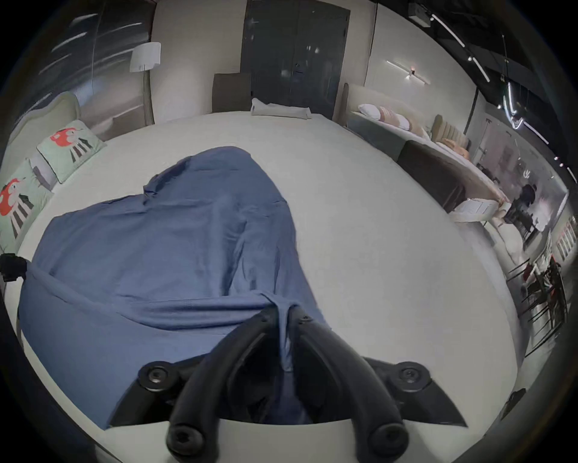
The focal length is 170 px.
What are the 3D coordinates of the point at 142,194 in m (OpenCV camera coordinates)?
(-0.226, -0.058, 0.197)

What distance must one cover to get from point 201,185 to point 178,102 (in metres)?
2.64

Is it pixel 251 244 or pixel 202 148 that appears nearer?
pixel 251 244

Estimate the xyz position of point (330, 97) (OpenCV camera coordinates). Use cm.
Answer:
(64.5, -206.6, 205.3)

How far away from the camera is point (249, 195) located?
21.0 centimetres

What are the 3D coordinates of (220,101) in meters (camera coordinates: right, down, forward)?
(-0.648, -1.239, 1.227)

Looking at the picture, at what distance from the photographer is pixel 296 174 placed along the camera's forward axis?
30.0cm

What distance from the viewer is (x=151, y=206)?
182mm

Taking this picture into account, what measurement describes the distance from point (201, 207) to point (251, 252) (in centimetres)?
9.1

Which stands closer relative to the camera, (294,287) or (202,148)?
(294,287)

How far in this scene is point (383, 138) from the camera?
4.786 feet

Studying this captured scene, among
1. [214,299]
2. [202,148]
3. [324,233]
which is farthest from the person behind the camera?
[202,148]

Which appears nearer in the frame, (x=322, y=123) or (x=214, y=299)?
(x=214, y=299)

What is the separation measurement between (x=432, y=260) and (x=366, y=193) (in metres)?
0.16

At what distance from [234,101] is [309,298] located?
1.80 meters

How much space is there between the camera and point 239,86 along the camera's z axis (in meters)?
1.17

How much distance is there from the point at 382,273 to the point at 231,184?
0.737ft

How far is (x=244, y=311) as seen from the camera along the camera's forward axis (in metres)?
0.12

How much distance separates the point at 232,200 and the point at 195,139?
0.41 metres

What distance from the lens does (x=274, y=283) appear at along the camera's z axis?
5.37 inches

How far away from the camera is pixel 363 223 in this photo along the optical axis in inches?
8.90

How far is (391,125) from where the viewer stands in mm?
1702

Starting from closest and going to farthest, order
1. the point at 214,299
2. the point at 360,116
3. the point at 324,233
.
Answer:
the point at 214,299 < the point at 324,233 < the point at 360,116
